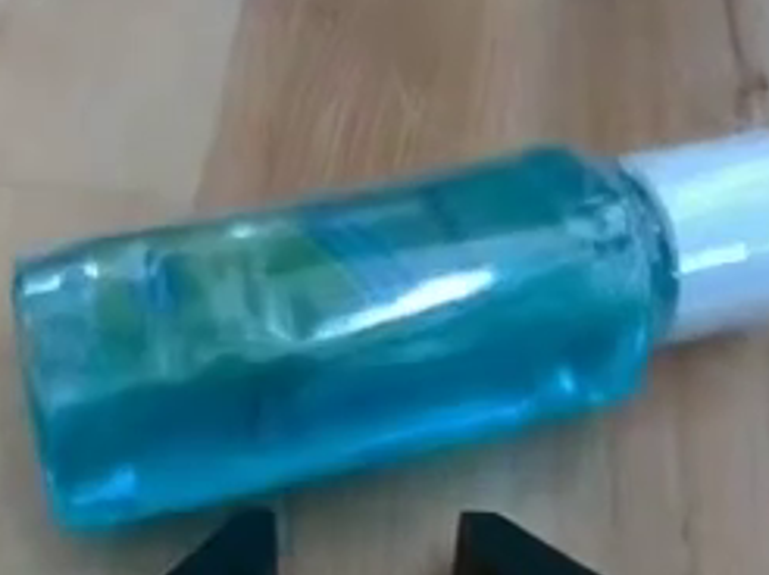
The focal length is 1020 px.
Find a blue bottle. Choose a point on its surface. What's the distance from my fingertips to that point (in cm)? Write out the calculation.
Where the fingertips would meet: pixel (370, 550), depth: about 10.9 cm
Blue bottle: pixel (267, 348), depth: about 10.2 cm
Forward = object depth - fingertip depth = 10.2 - 10.9 = -0.7 cm
Right of the fingertips: about -1.1 cm
Down from the fingertips: about -2.1 cm
Total distance = sqrt(forward^2 + right^2 + down^2) = sqrt((-0.7)^2 + (-1.1)^2 + (-2.1)^2) = 2.5 cm
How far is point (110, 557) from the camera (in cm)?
11.2
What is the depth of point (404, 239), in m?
0.107
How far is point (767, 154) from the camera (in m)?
0.117
